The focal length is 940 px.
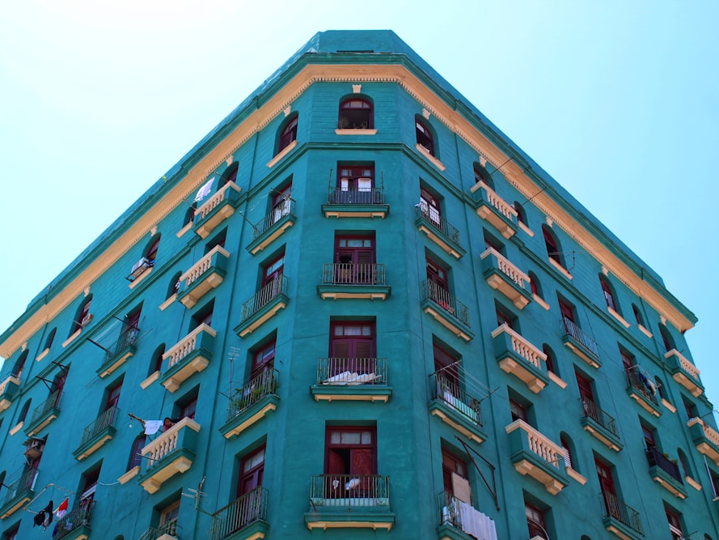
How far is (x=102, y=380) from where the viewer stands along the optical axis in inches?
1407

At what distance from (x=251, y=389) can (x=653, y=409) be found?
17750 millimetres

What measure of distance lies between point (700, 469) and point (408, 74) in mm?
19575

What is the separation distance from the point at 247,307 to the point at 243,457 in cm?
565

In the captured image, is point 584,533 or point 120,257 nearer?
point 584,533

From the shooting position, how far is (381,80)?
37093mm

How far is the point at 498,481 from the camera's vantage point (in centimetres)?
2642

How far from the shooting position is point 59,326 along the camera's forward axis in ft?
142

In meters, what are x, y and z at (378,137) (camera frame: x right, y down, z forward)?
(0.71, -4.88, 34.59)

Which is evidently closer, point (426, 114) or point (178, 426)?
point (178, 426)

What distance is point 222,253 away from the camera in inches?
1311

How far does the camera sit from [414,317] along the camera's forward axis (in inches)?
1097

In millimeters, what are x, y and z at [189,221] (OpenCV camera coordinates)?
(-7010, -2003, 38822)

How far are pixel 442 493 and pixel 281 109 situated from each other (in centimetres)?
1901

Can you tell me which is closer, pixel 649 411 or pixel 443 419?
pixel 443 419

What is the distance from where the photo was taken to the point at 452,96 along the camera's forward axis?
3862 cm

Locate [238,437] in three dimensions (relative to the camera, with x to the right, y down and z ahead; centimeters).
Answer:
(-337, 468, 2627)

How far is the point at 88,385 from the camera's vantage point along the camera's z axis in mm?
36326

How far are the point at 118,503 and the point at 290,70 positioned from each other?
17946mm

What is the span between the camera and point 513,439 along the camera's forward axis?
27713 mm

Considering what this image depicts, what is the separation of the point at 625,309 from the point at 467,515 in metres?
20.6

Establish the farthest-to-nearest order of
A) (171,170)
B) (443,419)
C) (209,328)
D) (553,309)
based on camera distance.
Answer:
(171,170) → (553,309) → (209,328) → (443,419)

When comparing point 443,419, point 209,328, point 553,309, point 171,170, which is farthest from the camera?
point 171,170
